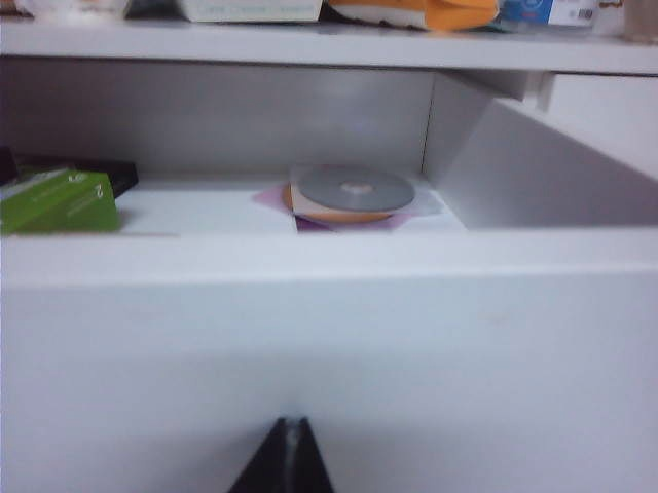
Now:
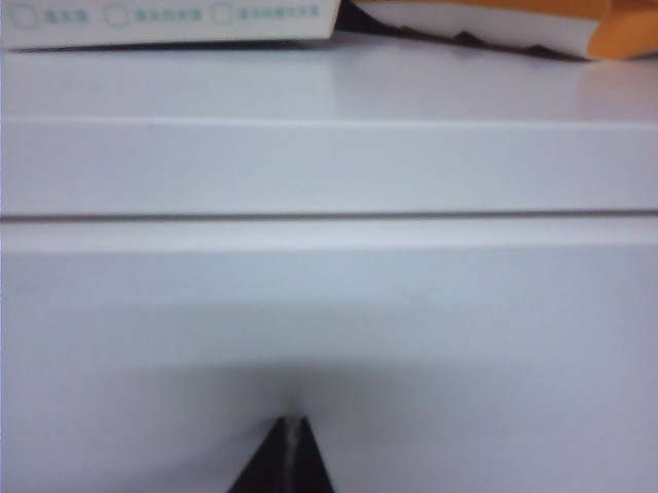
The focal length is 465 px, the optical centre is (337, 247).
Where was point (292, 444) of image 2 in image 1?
on the gripper
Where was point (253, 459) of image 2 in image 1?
on the gripper
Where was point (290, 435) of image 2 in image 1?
on the gripper
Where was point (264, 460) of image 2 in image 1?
on the gripper
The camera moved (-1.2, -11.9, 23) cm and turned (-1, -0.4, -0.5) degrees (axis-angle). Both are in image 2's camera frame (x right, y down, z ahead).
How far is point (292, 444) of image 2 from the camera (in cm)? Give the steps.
Same point in image 1: it moves with the camera, so can't triangulate
Estimated depth ≈ 8.8 cm
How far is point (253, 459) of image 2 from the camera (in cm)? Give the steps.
Same point in image 1: it moves with the camera, so can't triangulate
Estimated depth ≈ 8.2 cm
